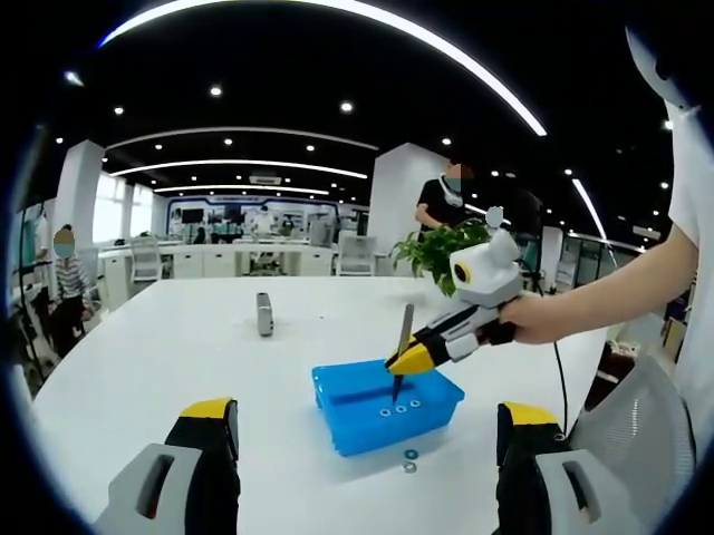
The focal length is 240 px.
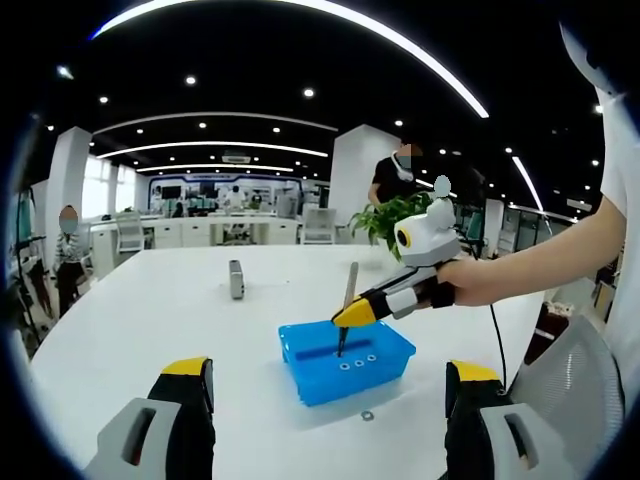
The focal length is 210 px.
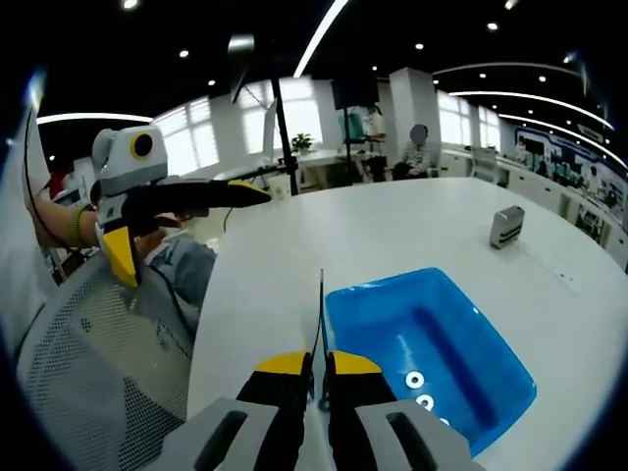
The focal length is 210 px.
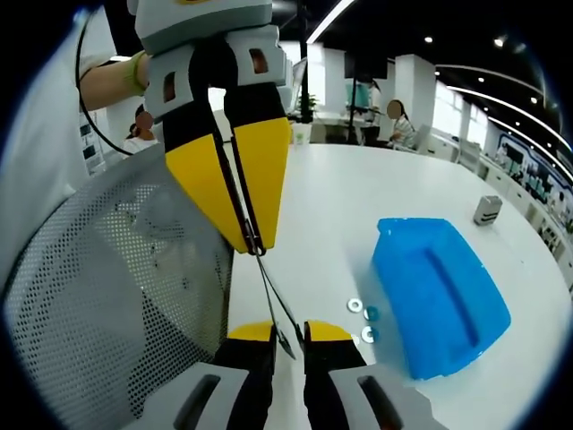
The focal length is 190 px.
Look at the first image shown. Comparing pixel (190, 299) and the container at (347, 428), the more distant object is pixel (190, 299).
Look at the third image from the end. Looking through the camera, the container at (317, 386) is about 199 millimetres away.
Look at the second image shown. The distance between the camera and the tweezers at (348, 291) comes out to 249 millimetres.
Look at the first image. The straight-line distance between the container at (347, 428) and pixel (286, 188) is 5515 millimetres.
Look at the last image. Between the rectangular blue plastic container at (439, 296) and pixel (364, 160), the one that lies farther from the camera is pixel (364, 160).
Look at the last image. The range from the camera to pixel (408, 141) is 1673 millimetres.
